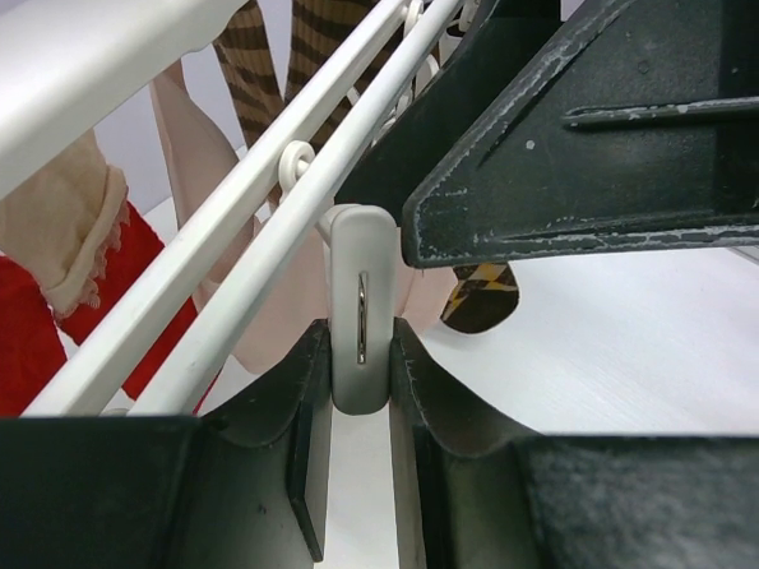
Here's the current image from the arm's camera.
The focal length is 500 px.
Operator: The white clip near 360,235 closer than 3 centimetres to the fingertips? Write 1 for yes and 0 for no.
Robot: 0
